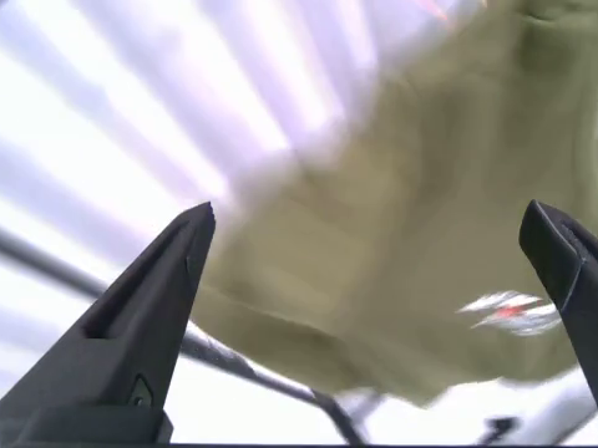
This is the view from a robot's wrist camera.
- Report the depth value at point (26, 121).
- Estimated at 955 mm.
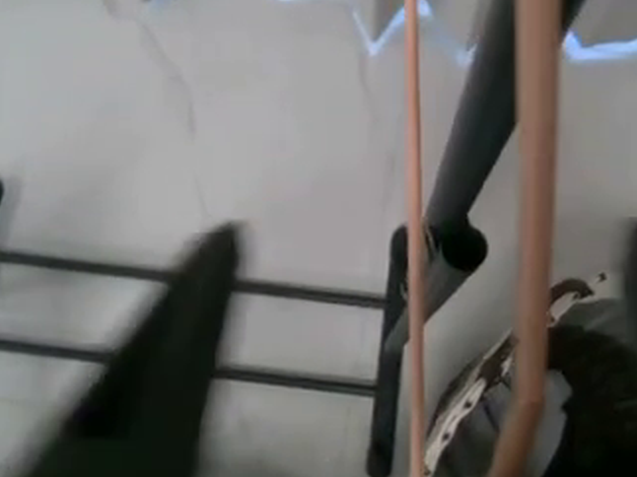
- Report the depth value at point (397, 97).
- Estimated at 1141 mm.
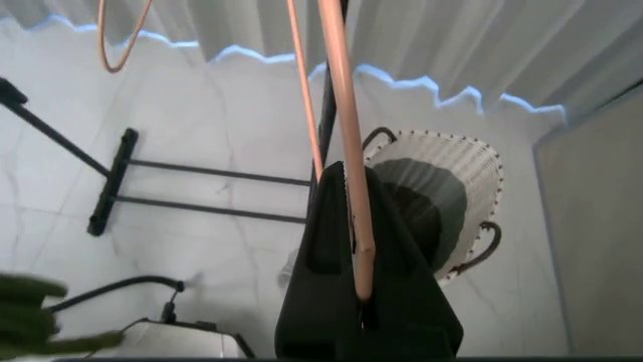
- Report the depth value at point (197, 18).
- Estimated at 1202 mm.
